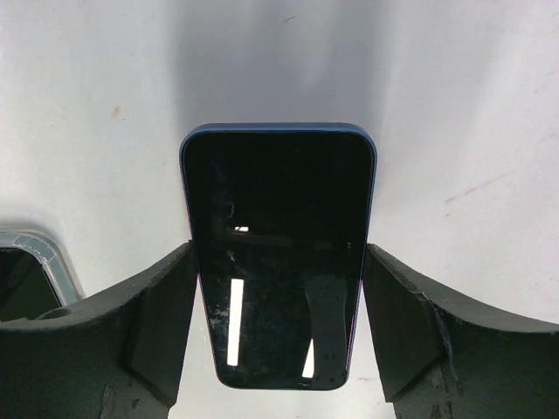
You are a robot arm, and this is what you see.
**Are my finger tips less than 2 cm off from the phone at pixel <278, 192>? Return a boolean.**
False

